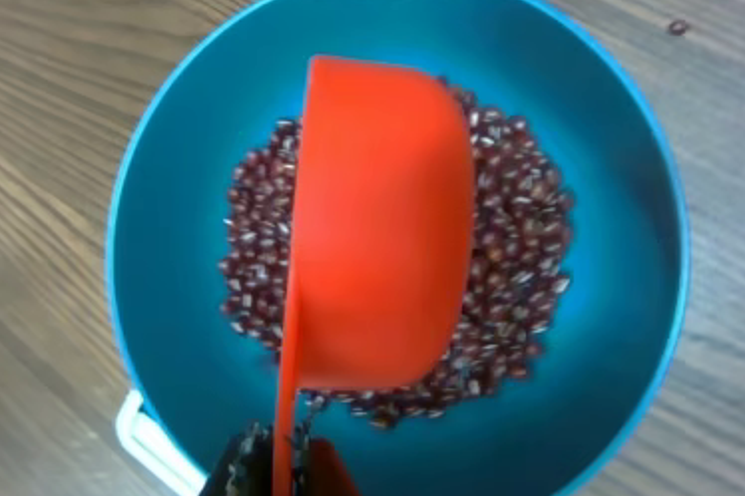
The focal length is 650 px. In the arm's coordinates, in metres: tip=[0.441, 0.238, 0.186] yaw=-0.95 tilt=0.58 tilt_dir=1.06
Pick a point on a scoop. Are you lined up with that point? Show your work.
Scoop: at (385, 186)
Where the gripper would land: (418, 354)
Error right in the picture ≈ 0.013 m (as if seen from straight overhead; perspective puts the point's pixel left of the landing spot)
Error up in the picture ≈ 0.042 m
Picture right, in the arm's axes = (cos(yaw), sin(yaw)) = (cos(-0.95), sin(-0.95)) = (0.582, -0.813)
Picture up, in the arm's axes = (-sin(yaw), cos(yaw)) = (0.813, 0.582)
Move = error right × picture right + error up × picture up = 0.013 × (0.582, -0.813) + 0.042 × (0.813, 0.582) = (0.042, 0.014) m
Target = tip + move = (0.441, 0.238) + (0.042, 0.014) = (0.483, 0.252) m
Distance to move = √(0.042² + 0.014²) = 0.044 m
Lined up (within 0.02 m)? 0.044 ≥ 0.02, so no
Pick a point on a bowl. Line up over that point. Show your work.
Bowl: at (465, 473)
Where the gripper would land: (418, 354)
Error right in the picture ≈ 0.021 m
Error up in the picture ≈ -0.030 m
Picture right, in the arm's axes = (cos(yaw), sin(yaw)) = (cos(-0.95), sin(-0.95)) = (0.582, -0.813)
Picture up, in the arm's axes = (-sin(yaw), cos(yaw)) = (0.813, 0.582)
Move = error right × picture right + error up × picture up = 0.021 × (0.582, -0.813) + (-0.030) × (0.813, 0.582) = (-0.012, -0.035) m
Target = tip + move = (0.441, 0.238) + (-0.012, -0.035) = (0.429, 0.203) m
Distance to move = √((-0.012)² + (-0.035)²) = 0.037 m
Lined up already (within 0.02 m)? 0.037 ≥ 0.02, so no
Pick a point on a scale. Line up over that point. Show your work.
Scale: at (132, 433)
Where the gripper would land: (418, 354)
Error right in the picture ≈ -0.130 m
Error up in the picture ≈ -0.039 m
Picture right, in the arm's axes = (cos(yaw), sin(yaw)) = (cos(-0.95), sin(-0.95)) = (0.582, -0.813)
Picture up, in the arm's axes = (-sin(yaw), cos(yaw)) = (0.813, 0.582)
Move = error right × picture right + error up × picture up = -0.130 × (0.582, -0.813) + (-0.039) × (0.813, 0.582) = (-0.107, 0.083) m
Target = tip + move = (0.441, 0.238) + (-0.107, 0.083) = (0.334, 0.321) m
Distance to move = √((-0.107)² + 0.083²) = 0.135 m
Lined up already (within 0.02 m)? 0.135 ≥ 0.02, so no
